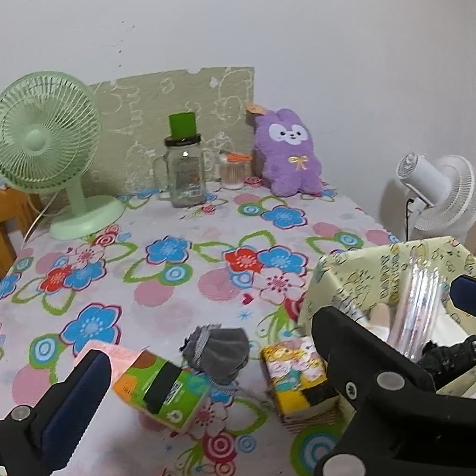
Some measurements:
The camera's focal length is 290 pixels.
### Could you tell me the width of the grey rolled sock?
5.6 centimetres or so.

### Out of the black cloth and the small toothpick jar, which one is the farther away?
My answer is the small toothpick jar.

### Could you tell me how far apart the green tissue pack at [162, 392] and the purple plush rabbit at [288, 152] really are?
It's about 52.1 centimetres.

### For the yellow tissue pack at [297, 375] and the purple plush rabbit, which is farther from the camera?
the purple plush rabbit

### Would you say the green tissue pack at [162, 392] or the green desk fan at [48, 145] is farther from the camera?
It's the green desk fan.

